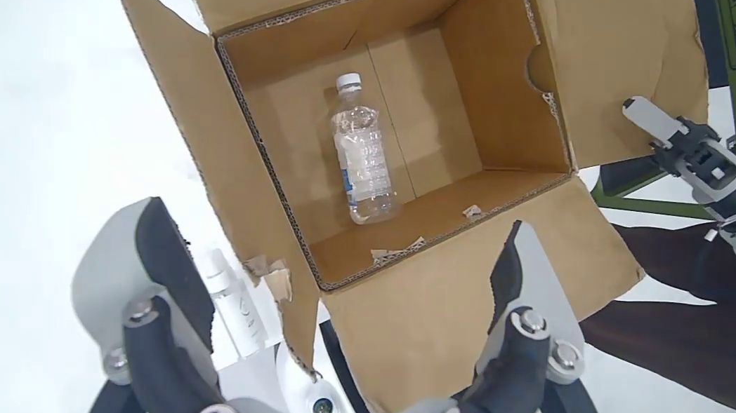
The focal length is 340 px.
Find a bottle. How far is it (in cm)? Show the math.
Position in the image: (362, 165)
Opposite edges: (344, 74), (376, 221)
Span in pixels = √((376 - 344)² + (221 - 74)²) = 150 px
True span ≈ 18.1 cm
Distance = focal length · true span / span in pixels = 340 · 18.1 / 150 = 41.0 cm
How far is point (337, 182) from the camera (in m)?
0.456
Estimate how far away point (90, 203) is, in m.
0.390
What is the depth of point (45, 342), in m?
0.391
